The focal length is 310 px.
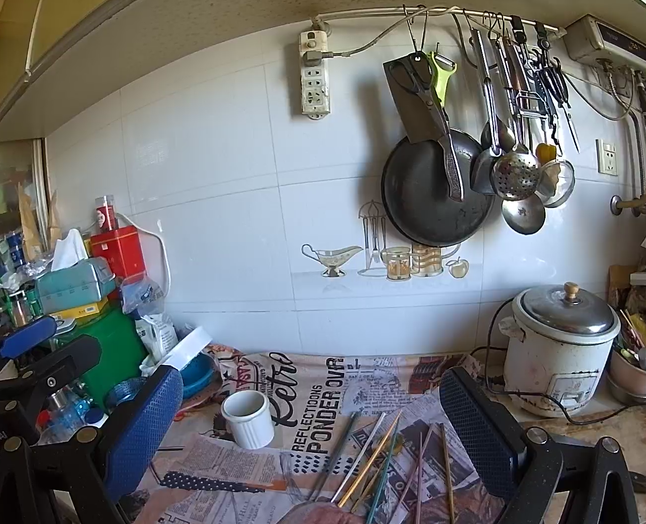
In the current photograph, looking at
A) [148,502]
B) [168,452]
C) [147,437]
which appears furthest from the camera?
[168,452]

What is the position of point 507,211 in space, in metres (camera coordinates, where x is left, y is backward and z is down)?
(-0.360, -0.518, -0.103)

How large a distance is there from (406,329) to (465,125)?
0.47m

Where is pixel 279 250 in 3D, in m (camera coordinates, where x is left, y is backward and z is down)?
(0.097, -0.680, -0.026)

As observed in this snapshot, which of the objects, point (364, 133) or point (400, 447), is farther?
point (364, 133)

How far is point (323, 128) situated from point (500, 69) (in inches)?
15.09

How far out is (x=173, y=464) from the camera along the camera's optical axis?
0.44 m

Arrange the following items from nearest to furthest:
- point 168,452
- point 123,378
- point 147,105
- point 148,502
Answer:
1. point 148,502
2. point 168,452
3. point 123,378
4. point 147,105

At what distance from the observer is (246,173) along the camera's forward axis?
642 millimetres

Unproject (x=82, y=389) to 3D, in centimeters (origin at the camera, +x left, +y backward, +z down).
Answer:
(53.6, -48.5, 27.5)

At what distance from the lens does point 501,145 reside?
0.47 meters

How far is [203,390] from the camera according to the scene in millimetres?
649

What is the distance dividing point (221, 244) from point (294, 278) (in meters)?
0.19

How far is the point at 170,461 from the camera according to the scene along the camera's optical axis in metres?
0.45

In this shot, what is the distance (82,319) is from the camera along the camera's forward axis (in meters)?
0.56

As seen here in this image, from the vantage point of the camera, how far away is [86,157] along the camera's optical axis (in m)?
0.69

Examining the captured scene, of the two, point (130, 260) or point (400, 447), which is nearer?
point (400, 447)

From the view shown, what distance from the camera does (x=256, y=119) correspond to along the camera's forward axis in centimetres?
60.6

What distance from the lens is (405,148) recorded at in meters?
0.51

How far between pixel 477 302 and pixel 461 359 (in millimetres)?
139

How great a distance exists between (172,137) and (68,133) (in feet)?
1.57

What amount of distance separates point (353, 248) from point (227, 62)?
20.50 inches
